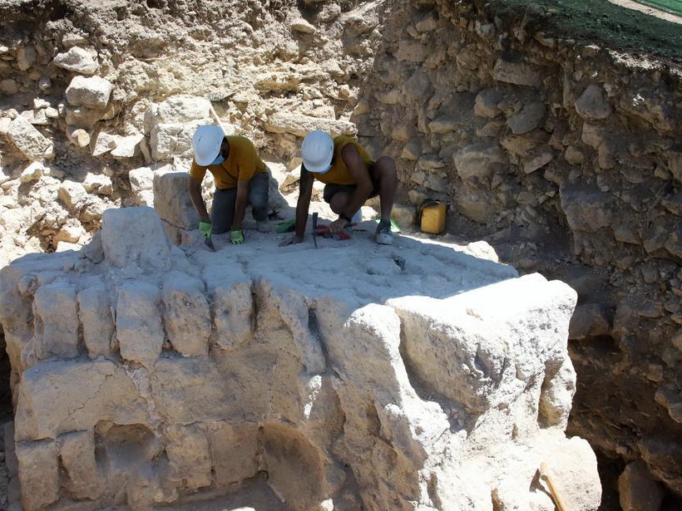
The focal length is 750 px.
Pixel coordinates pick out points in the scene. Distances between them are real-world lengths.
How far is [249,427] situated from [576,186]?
3245mm

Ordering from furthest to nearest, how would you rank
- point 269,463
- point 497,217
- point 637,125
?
point 497,217 > point 637,125 > point 269,463

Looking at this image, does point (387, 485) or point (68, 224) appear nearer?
point (387, 485)

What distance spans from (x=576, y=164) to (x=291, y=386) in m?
3.17

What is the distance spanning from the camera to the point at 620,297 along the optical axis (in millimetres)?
5642

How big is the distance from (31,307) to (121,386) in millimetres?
739

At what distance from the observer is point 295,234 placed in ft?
15.6

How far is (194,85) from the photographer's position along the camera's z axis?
6994mm

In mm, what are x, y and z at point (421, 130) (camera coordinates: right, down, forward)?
(760, -1196, 7237)

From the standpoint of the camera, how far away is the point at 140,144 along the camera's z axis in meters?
6.66

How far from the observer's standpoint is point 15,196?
6321 mm

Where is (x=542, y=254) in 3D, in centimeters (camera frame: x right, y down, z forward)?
(159, -1, 607)

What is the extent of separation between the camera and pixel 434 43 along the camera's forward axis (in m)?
7.14

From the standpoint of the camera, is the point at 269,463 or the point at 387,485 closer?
the point at 387,485

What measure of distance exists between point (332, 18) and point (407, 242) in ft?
11.9

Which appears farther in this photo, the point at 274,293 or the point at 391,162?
the point at 391,162

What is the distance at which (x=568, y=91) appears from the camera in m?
5.86

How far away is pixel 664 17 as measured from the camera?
252 inches

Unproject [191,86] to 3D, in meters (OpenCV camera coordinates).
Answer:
(-1.40, -1.58, 6.99)

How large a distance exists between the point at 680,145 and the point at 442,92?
92.4 inches

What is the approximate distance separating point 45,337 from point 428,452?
2.08m

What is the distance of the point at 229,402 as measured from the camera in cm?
417

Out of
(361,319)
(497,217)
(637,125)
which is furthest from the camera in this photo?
(497,217)
